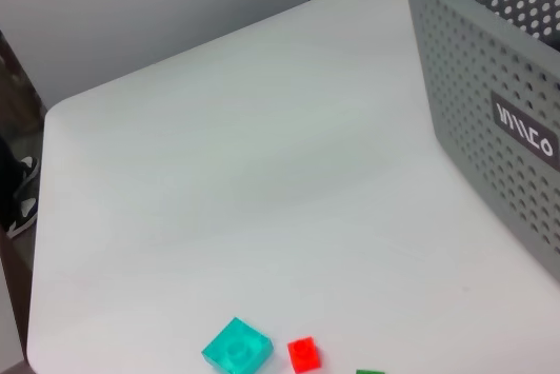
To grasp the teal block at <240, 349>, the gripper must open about 3.3 cm.
